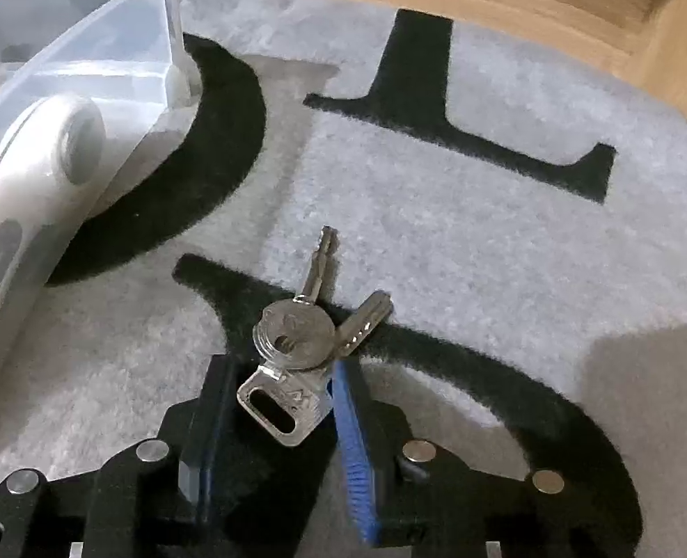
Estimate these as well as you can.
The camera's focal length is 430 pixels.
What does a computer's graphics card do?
It processes and produces the images shown on the screen.
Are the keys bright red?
No, the keys are a silvery metal colour.
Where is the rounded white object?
In the clear plastic container
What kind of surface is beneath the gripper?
A soft, fabric-like surface with a pattern
I want to know how far the spot at pixel <575, 401> is from the camera. Use millimeters. Roughly is fine.
133
From this vantage point, how far off is the spot at pixel <68, 282>? Use millimeters. Roughly is fine.
137
Give me the range from the camera to the grey mat @ <500, 250>. Use millimeters. Roughly is fine.
167
